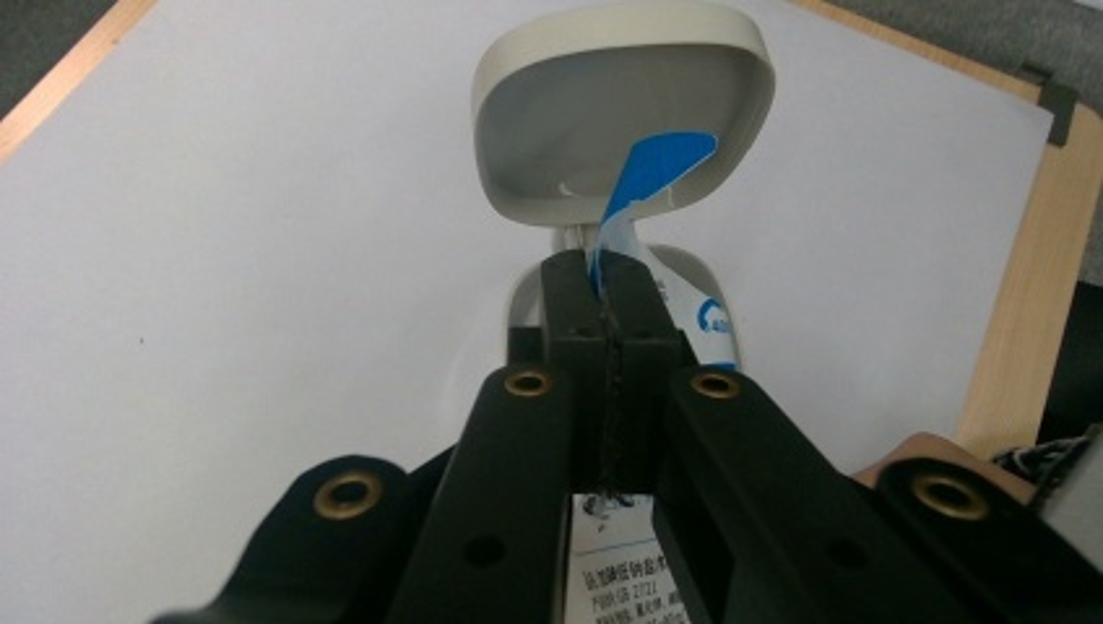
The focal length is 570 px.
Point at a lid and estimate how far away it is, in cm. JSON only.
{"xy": [610, 74], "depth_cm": 13.1}
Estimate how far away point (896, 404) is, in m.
0.280
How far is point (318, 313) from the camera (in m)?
0.286
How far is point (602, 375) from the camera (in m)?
0.087
